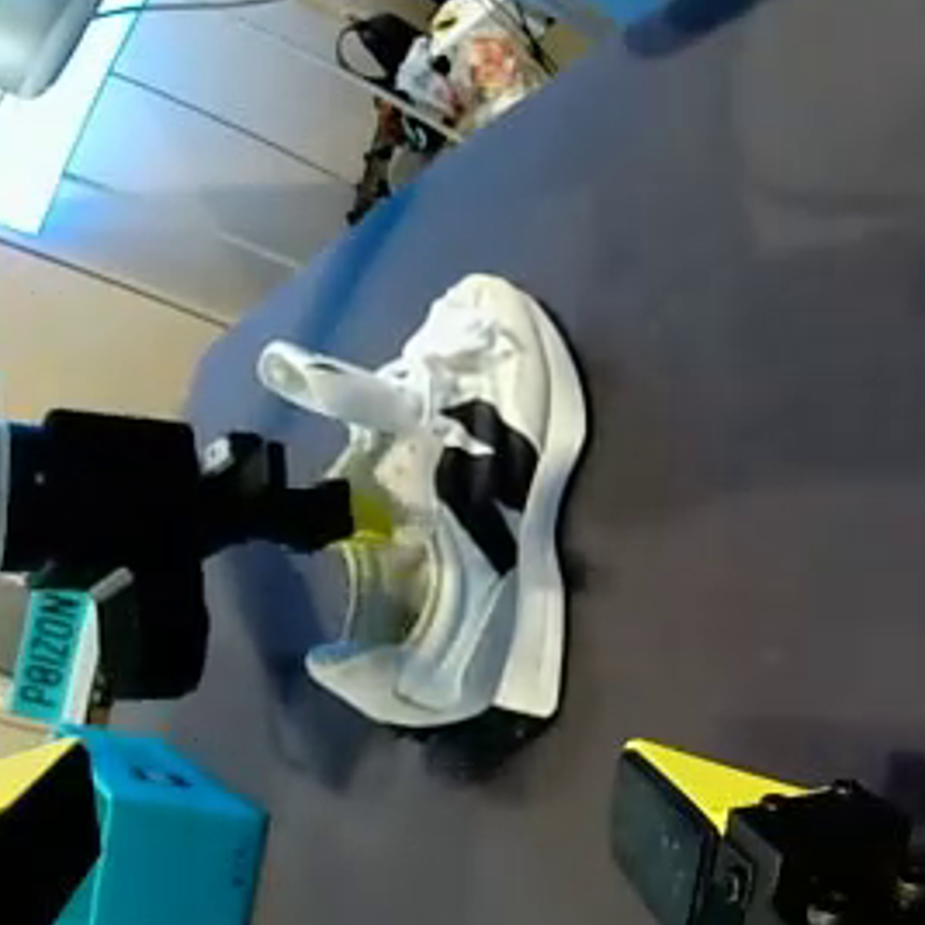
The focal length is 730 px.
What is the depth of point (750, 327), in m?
0.322
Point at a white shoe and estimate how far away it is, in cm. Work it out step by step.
Location: (469, 434)
Opposite edges: (415, 339), (473, 715)
Span in the image = sqrt((473 - 415)^2 + (715 - 339)^2) = 380 px
True span ≈ 20.6 cm
Depth = focal length * true span / span in the image = 730 * 20.6 / 380 = 39.6 cm
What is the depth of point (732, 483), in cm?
31.0
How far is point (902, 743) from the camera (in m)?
0.201
